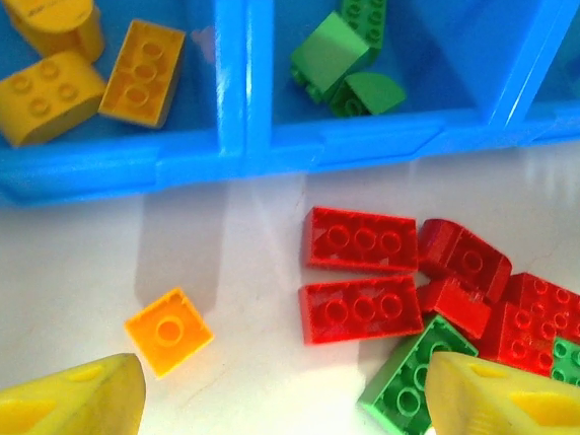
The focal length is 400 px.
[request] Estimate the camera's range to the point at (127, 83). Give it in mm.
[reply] Around 221 mm
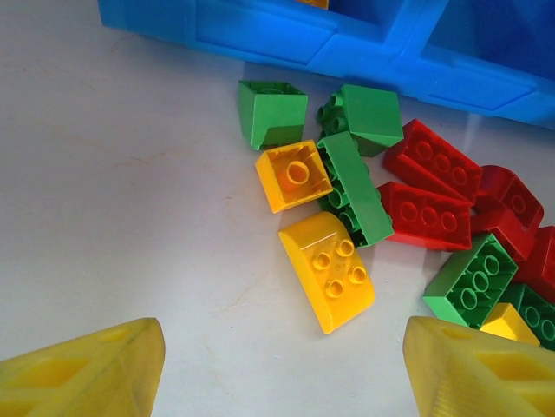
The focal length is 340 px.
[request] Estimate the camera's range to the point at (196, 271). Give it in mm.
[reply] Around 177 mm
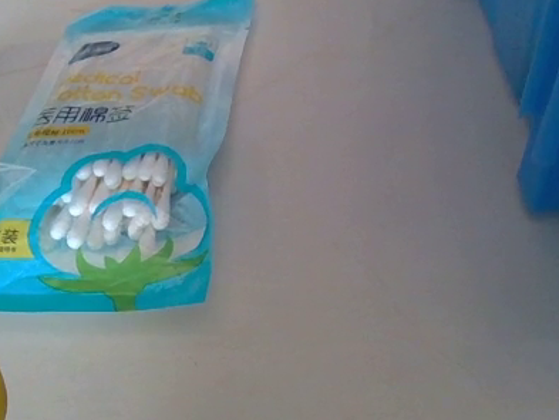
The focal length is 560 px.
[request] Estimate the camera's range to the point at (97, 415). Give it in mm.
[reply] Around 160 mm
